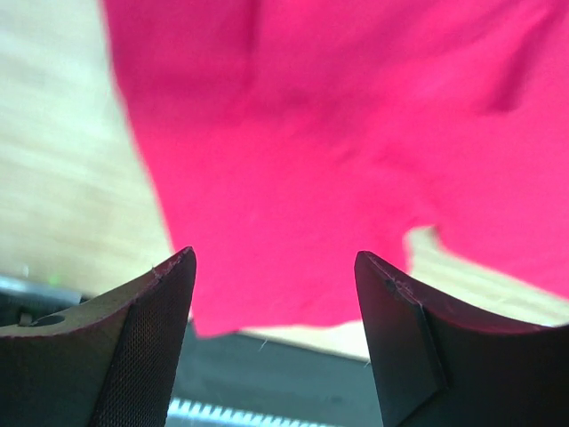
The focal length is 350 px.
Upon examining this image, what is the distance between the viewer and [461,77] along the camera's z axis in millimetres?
205

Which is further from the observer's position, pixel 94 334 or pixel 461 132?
pixel 461 132

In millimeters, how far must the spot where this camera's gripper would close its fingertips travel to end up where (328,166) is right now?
98

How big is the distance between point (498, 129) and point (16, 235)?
1.076 feet

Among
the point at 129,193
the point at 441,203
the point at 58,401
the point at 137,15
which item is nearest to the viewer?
the point at 58,401

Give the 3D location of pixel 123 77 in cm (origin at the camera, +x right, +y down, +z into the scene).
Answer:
(-8.9, -7.5, 19.0)

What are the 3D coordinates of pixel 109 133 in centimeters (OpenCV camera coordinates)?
(-10.4, -4.8, 20.6)

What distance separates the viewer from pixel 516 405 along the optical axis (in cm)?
5.5

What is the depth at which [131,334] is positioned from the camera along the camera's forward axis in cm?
8.4

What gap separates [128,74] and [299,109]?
0.10 metres

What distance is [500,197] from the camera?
9.86 inches

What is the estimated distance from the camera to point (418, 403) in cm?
8.5

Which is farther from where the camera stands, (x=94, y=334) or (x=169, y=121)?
(x=169, y=121)

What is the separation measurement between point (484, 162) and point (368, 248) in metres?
0.10

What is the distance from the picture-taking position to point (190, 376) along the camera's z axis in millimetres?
321

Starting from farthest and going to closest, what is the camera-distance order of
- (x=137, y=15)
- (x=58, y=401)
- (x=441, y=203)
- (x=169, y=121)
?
(x=441, y=203)
(x=169, y=121)
(x=137, y=15)
(x=58, y=401)

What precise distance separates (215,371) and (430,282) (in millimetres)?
208

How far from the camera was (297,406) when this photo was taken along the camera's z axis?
1.179ft

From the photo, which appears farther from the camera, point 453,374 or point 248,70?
point 248,70

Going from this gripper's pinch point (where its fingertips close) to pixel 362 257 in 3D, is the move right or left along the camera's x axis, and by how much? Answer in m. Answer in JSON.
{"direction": "right", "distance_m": 0.034}

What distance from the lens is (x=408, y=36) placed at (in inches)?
7.53

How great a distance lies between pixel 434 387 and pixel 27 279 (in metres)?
0.28

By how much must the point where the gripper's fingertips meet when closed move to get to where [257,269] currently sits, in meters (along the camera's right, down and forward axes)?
(-0.018, 0.022, 0.116)

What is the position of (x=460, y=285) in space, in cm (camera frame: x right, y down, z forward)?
(15.0, 5.9, 29.5)

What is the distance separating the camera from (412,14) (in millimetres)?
186

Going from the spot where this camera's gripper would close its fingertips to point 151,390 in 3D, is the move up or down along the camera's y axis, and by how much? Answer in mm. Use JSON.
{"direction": "down", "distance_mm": 31}

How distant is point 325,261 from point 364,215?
47 millimetres
